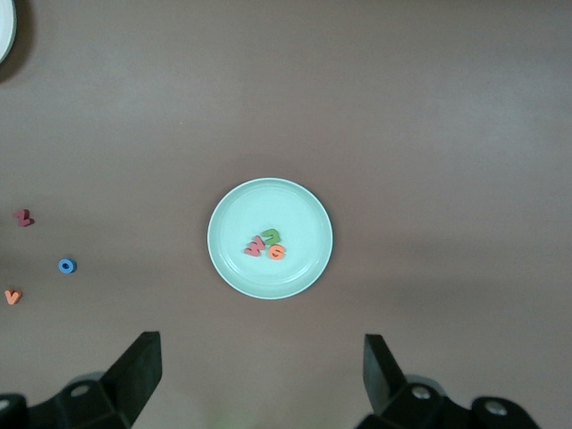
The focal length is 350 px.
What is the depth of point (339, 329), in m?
0.601
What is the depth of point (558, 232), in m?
0.567
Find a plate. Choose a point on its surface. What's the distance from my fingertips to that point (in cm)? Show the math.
Where the fingertips would meet: at (265, 341), depth ≈ 16.4 cm
Plate: at (259, 206), depth ≈ 55.7 cm
Ahead = object depth - fingertip depth = 55.7 - 16.4 = 39.3 cm
Right of the fingertips ≈ -3.5 cm
Down from the fingertips ≈ -7.6 cm
Straight-line distance = √(ahead² + right² + down²) = √(39.3² + (-3.5)² + (-7.6)²) = 40.2 cm
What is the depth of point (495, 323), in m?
0.597
